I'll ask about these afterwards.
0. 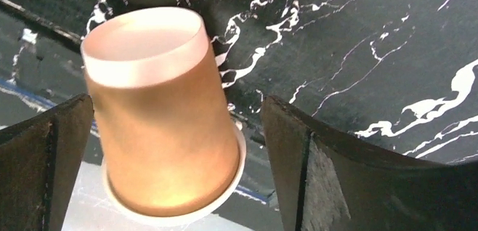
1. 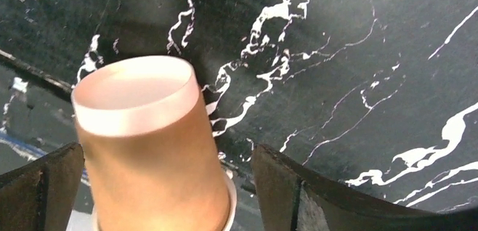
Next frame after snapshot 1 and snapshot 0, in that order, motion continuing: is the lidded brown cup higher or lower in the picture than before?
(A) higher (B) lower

A

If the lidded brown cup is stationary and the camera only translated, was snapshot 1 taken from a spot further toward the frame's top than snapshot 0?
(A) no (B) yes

B

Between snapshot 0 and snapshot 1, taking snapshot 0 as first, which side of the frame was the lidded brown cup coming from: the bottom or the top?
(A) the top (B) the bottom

A

